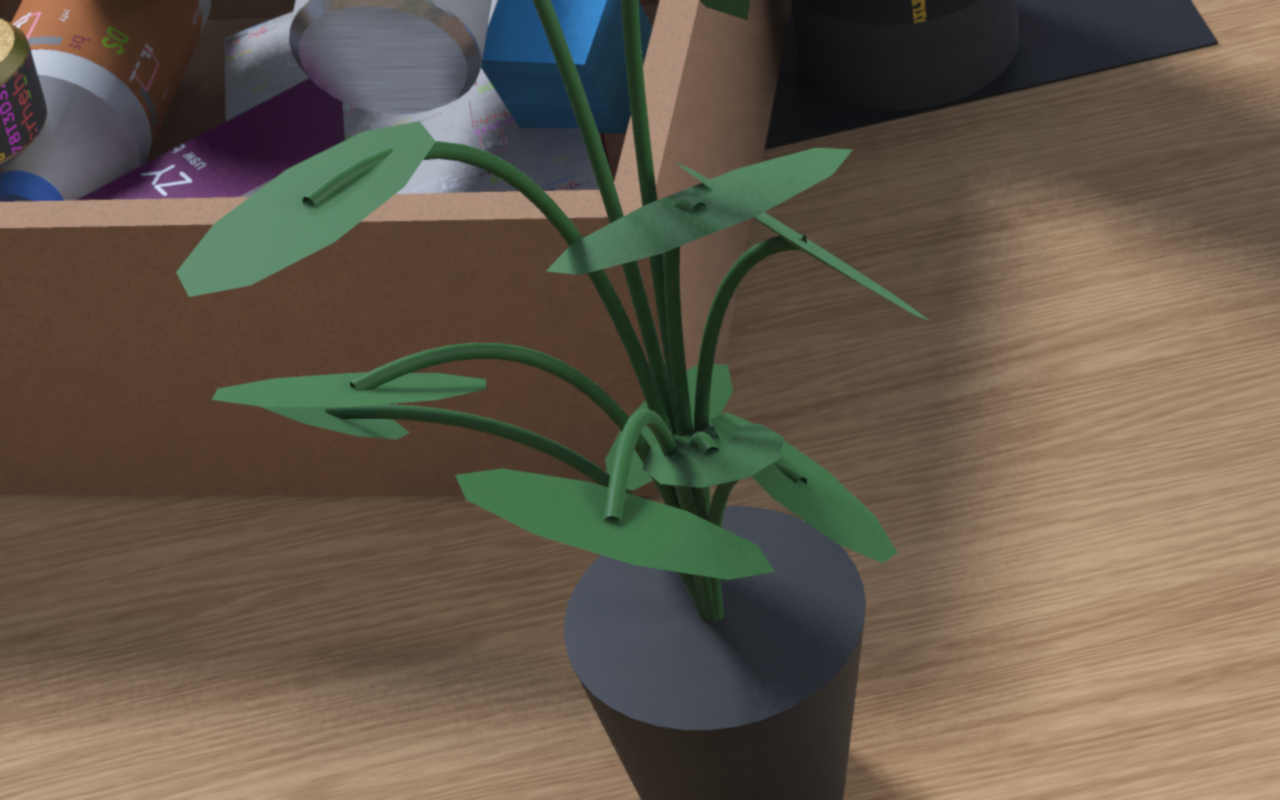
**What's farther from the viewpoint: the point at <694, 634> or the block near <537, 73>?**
block near <537, 73>

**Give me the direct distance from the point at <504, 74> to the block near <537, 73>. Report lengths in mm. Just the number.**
14

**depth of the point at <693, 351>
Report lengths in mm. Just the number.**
878

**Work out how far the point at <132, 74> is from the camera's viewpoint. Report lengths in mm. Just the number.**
1007

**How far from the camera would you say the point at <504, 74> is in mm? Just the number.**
930

